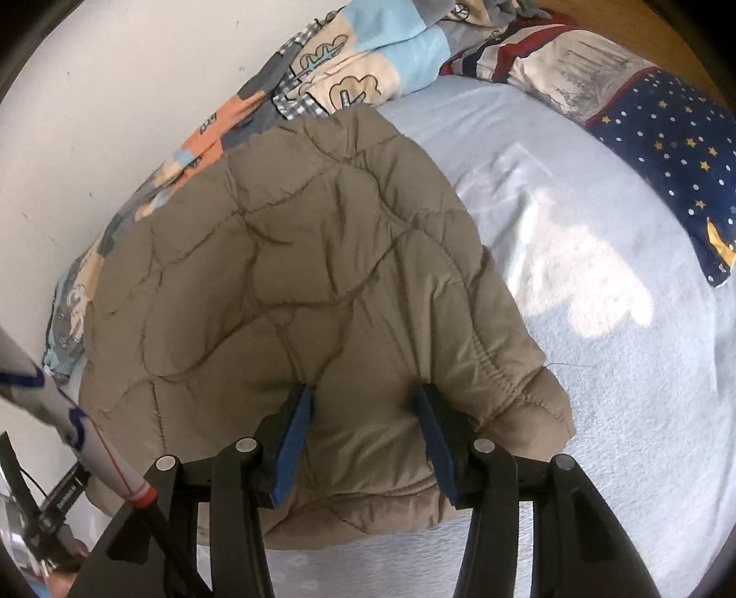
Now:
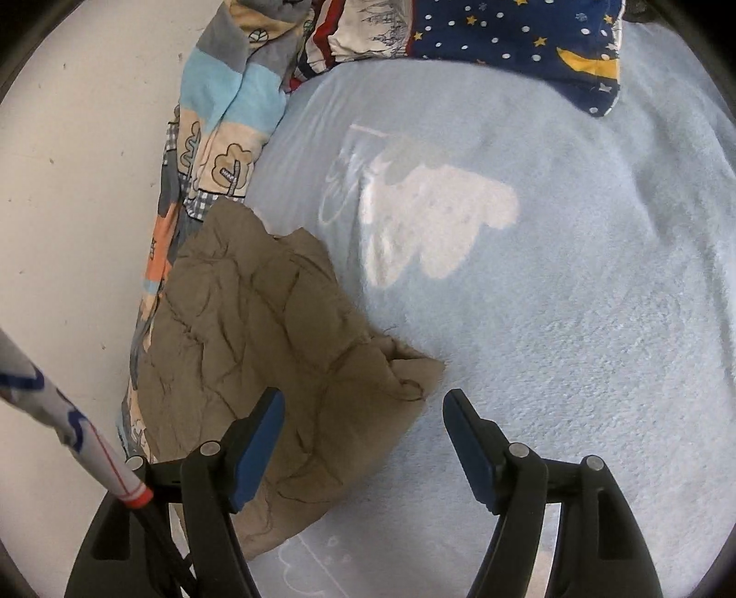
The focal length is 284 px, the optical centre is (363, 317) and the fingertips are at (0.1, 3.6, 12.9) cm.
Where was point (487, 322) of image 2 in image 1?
[610, 396]
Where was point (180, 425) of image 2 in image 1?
[163, 328]
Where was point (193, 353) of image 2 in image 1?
[243, 246]
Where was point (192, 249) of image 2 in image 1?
[306, 129]
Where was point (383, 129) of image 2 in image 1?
[551, 170]
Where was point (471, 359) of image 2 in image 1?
[585, 422]
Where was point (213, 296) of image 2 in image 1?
[315, 196]
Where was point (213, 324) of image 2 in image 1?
[303, 229]
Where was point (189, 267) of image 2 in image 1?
[291, 146]
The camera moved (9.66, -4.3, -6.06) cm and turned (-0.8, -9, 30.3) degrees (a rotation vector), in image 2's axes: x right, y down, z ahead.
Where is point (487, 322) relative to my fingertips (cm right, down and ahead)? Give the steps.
Match in image 1: (610, 396)
Lens distortion: too large to triangulate
Estimated depth ≈ 15.2 cm
Right of the camera ≈ 7.1 cm
Down from the camera ≈ 0.3 cm
From the fingertips = (right, down, depth) - fingertips = (7.1, 0.3, 15.2) - (0.1, 3.6, 12.9) = (7.0, -3.3, 2.3) cm
Is that point where the fingertips would close? no
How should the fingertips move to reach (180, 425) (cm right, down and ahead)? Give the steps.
Match in image 1: (163, 328)
Lens distortion: too large to triangulate
Estimated depth ≈ 26.0 cm
Right of the camera ≈ -21.2 cm
Down from the camera ≈ 12.5 cm
From the fingertips = (right, down, depth) - fingertips = (-21.2, 12.5, 26.0) - (0.1, 3.6, 12.9) = (-21.3, 8.9, 13.1) cm
Is that point where the fingertips would close? no
